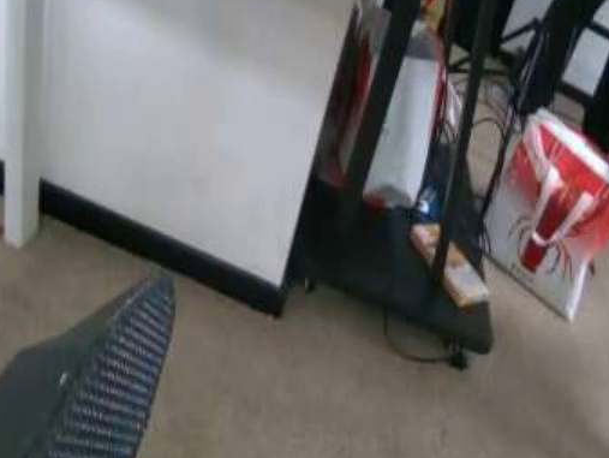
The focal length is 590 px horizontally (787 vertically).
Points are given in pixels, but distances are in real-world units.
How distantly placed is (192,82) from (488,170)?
1081 mm

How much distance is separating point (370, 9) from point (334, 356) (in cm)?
54.0

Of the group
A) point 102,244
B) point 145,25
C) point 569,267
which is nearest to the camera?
point 145,25

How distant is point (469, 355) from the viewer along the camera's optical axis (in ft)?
3.918

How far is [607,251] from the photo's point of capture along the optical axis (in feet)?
5.817

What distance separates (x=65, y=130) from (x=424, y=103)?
2.131ft

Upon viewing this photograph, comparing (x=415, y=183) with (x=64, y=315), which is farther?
(x=415, y=183)

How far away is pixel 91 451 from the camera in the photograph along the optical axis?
0.086m

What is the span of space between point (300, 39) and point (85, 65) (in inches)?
13.67

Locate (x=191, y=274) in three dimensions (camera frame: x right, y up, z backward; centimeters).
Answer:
(-19.8, -6.3, -107.8)

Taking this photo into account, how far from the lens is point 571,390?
4.026 feet

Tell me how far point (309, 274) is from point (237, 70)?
33.9cm

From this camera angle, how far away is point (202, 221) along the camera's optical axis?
1.039 metres

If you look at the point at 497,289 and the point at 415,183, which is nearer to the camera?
the point at 415,183

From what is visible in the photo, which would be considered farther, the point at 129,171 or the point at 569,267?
the point at 569,267

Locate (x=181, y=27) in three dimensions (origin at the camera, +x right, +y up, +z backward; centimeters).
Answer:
(-18.2, 22.9, -90.7)

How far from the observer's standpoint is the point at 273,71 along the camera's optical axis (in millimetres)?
911

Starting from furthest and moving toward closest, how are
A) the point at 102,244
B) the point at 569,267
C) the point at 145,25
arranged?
the point at 569,267 > the point at 102,244 > the point at 145,25

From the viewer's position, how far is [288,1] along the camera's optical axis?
866 millimetres

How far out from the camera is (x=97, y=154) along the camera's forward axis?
1017mm

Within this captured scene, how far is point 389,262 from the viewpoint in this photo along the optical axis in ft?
3.878

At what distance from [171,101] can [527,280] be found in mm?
948

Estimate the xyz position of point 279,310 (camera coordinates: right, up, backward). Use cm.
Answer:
(-4.1, -11.4, -108.0)
